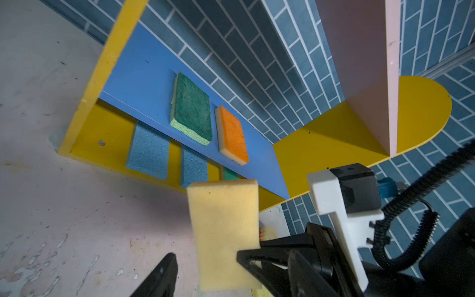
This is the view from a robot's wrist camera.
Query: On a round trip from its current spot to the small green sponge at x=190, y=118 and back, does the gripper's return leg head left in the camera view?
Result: no
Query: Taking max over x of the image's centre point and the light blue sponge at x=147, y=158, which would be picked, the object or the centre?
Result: the centre
